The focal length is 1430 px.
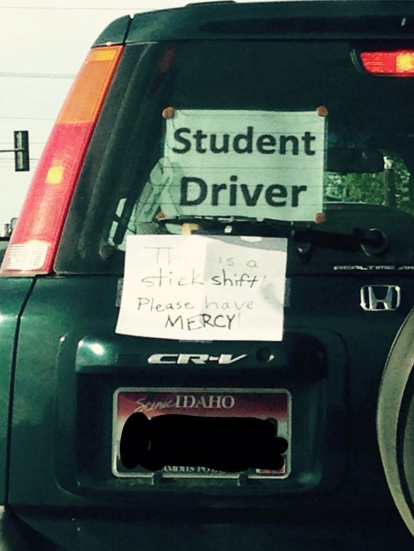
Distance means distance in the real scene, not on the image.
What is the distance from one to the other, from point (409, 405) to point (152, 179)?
35.4 inches

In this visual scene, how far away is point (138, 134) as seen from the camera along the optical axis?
11.6 feet

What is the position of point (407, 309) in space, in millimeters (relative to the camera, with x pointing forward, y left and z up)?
(3395, -476, -82)

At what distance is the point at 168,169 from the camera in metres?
3.49

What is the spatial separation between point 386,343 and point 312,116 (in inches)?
23.0

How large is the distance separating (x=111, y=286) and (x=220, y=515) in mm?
612

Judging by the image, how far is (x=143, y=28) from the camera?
361cm

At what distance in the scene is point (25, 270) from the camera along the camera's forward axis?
3.60 meters

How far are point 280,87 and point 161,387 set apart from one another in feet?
2.62

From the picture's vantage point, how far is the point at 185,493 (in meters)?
3.35

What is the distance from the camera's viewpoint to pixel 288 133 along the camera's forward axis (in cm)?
347

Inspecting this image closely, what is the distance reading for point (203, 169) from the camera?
346 cm

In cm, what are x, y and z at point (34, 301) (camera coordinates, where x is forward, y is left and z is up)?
(352, 43, -6)

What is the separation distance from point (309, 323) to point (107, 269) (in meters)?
0.51

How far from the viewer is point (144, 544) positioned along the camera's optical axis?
3.36 m

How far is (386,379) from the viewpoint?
3135 millimetres

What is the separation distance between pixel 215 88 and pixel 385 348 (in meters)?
0.77

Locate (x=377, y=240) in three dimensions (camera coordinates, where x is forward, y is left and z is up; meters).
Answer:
(3.45, -0.41, 0.08)
